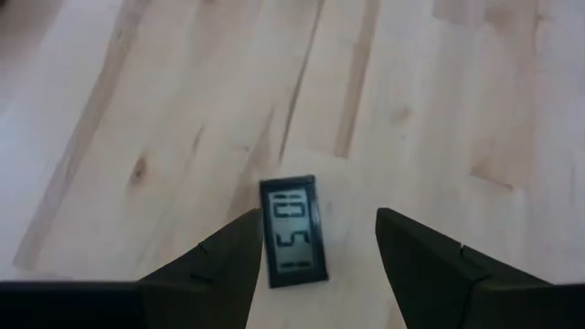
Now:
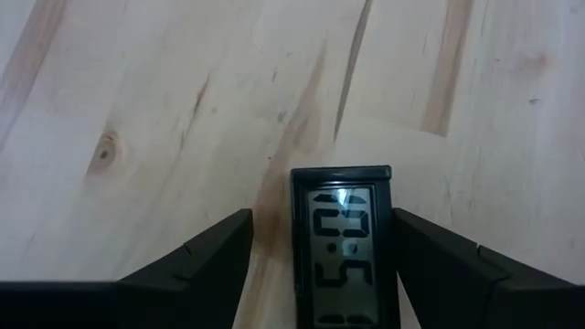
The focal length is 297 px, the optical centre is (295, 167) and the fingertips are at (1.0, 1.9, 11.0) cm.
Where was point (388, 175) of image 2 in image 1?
[313, 181]
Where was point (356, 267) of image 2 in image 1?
[300, 233]
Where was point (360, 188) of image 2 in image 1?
[298, 189]
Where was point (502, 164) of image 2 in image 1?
[383, 176]
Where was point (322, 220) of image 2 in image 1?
[278, 209]
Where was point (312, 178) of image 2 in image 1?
[272, 185]
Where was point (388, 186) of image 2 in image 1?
[313, 187]
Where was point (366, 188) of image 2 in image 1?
[302, 189]
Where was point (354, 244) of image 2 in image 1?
[298, 221]
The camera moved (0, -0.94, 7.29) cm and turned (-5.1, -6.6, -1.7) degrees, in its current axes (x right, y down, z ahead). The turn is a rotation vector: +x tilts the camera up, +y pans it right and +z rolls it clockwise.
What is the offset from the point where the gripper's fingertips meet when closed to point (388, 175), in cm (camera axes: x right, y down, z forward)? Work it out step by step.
Match in image 1: (313, 181)
Lens distortion: small
Corrected for the turn = (313, 181) rotated by (5.1, 6.6, 1.7) degrees = (348, 156)
Disparity in x = 348 - 388 = -40 px
Pixels from centre = 348 - 295 = 53 px
Depth = (focal length * move right - pixels from centre * move ahead) / disparity = (297 * 0 - 53 * 7.29) / (-40) = (0 - 386.37) / (-40) = -386.37 / (-40) = 9.7 cm
Right of the camera = (x - centre x) * depth / focal length = (388 - 295) * 9.7 / 297 = 3.0 cm
Down from the camera = (y - centre y) * depth / focal length = (175 - 167) * 9.7 / 297 = 0.3 cm
Offset = (right, down, depth) - fingertips = (3.0, 0.3, 9.7) - (1.0, 1.9, 11.0) = (2.0, -1.6, -1.3) cm
If I closed now, would that point be between the fingertips? no
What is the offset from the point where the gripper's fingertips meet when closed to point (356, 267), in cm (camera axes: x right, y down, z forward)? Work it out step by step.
Match in image 1: (300, 233)
Lens distortion: small
Corrected for the turn = (300, 233) rotated by (5.1, 6.6, 1.7) degrees = (333, 207)
Disparity in y = 207 - 267 = -60 px
Pixels from centre = 207 - 167 = 40 px
Depth = (focal length * move down - pixels from centre * move ahead) / disparity = (297 * (-0.94) - 40 * 7.29) / (-60) = (-279.18 - 291.6) / (-60) = -570.78 / (-60) = 9.5 cm
Right of the camera = (x - centre x) * depth / focal length = (356 - 295) * 9.5 / 297 = 2.0 cm
Down from the camera = (y - centre y) * depth / focal length = (267 - 167) * 9.5 / 297 = 3.2 cm
Offset = (right, down, depth) - fingertips = (2.0, 3.2, 9.5) - (1.0, 1.9, 11.0) = (1.0, 1.3, -1.5) cm
If I closed now, would that point be between the fingertips? yes
